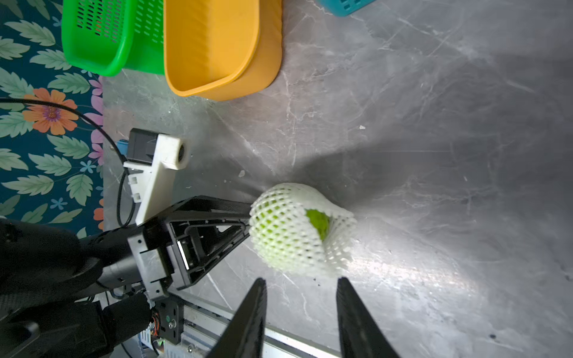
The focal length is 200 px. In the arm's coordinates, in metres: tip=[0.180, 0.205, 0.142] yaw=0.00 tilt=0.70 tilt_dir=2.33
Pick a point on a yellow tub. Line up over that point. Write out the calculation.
Yellow tub: at (223, 36)
Going straight down, the gripper lands at: (360, 228)
Offset right in the picture ≈ -0.202 m
Offset up in the picture ≈ 0.251 m
Picture right, in the arm's axes = (cos(yaw), sin(yaw)) = (cos(0.00), sin(0.00)) = (1.000, 0.000)
Picture up, in the arm's axes = (-sin(yaw), cos(yaw)) = (0.000, 1.000)
Move = offset right × picture right + offset up × picture up = -0.202 × (1.000, 0.000) + 0.251 × (0.000, 1.000) = (-0.202, 0.251) m
New position = tip + move = (0.180, 0.205) + (-0.202, 0.251) = (-0.022, 0.456) m
Length of the move = √((-0.202)² + 0.251²) = 0.322 m
Lined up before moving (within 0.02 m)? 0.322 ≥ 0.02, so no
